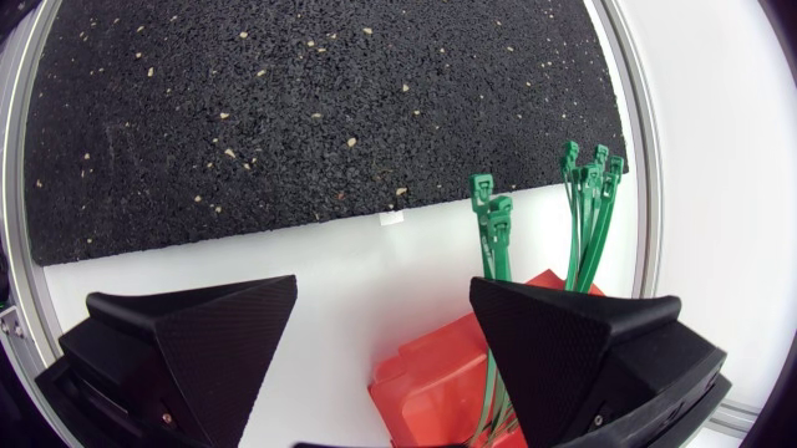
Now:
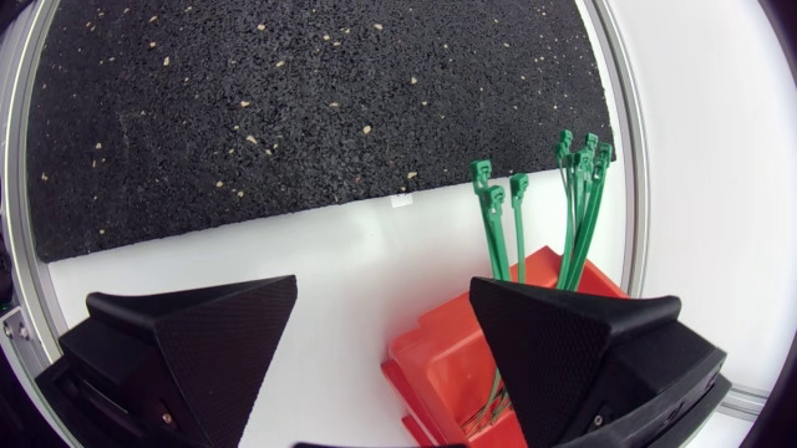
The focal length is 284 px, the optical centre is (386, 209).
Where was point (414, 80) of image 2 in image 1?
[405, 87]
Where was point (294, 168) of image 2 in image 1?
[273, 183]
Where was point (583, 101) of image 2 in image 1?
[594, 109]
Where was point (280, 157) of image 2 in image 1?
[259, 171]
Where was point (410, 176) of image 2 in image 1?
[399, 192]
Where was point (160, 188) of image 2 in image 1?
[141, 201]
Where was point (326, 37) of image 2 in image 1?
[311, 44]
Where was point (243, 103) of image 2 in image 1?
[222, 115]
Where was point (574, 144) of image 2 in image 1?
[583, 157]
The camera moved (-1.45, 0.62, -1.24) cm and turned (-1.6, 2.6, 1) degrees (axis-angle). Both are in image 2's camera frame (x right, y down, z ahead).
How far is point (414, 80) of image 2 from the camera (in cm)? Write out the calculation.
Match in image 1: (405, 87)
Lens distortion: too large to triangulate
Depth by eye ~ 16.6 cm
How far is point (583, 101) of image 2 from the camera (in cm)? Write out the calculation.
Match in image 1: (594, 109)
Lens distortion: too large to triangulate
Depth by eye ~ 24.3 cm
